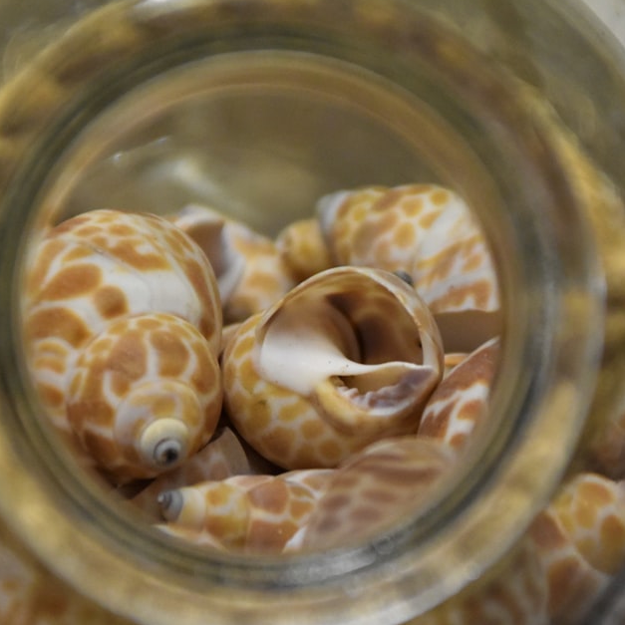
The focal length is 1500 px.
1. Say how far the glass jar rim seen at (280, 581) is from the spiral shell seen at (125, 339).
about 45 millimeters
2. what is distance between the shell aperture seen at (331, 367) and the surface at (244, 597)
about 46 millimeters
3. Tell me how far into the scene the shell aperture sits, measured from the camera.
about 238 millimeters
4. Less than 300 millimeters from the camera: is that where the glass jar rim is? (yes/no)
yes
